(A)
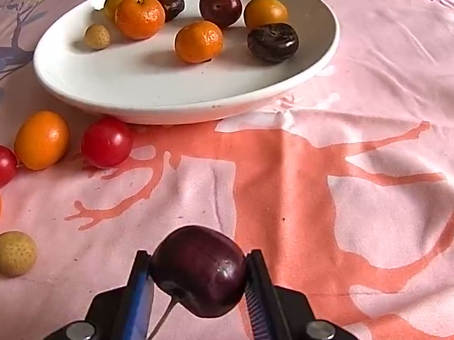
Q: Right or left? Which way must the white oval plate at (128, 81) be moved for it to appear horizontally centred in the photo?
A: right
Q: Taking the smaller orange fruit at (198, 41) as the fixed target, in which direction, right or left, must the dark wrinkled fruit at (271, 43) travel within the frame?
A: left
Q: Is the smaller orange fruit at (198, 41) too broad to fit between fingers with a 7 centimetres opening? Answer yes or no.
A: No.
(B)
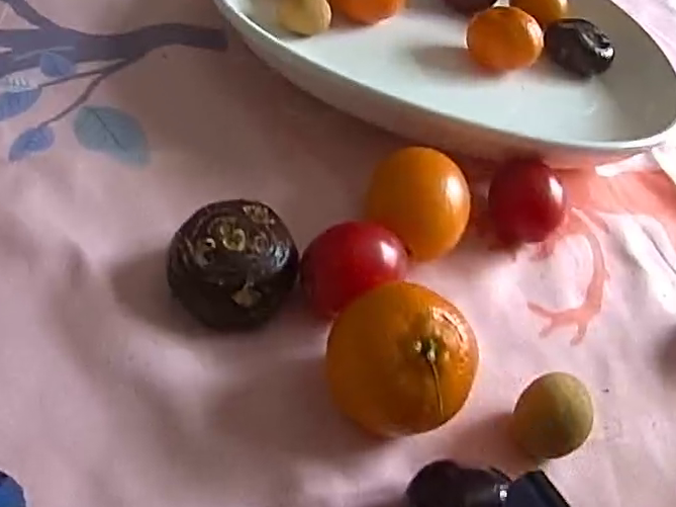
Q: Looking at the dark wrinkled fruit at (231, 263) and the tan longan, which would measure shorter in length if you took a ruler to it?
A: tan longan
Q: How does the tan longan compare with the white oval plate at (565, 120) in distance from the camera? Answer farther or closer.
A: closer
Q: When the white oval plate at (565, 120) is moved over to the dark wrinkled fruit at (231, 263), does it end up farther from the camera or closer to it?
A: closer
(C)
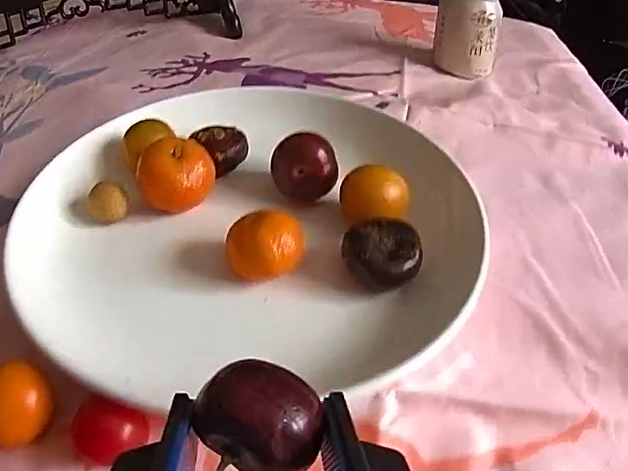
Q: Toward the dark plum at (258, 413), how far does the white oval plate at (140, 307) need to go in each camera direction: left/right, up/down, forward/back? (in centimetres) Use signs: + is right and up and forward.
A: [6, -2, -14]
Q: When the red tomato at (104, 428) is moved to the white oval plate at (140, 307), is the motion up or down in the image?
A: up
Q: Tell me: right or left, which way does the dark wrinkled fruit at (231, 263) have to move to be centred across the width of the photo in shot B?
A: right
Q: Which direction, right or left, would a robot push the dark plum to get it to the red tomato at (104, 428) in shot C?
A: left
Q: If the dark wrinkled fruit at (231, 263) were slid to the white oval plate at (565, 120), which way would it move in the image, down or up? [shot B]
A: up
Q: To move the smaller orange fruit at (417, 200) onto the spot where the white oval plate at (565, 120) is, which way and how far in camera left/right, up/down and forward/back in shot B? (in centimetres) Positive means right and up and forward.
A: [10, 5, 7]
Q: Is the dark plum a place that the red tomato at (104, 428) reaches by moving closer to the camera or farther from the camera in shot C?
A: closer
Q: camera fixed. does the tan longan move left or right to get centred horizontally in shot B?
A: left
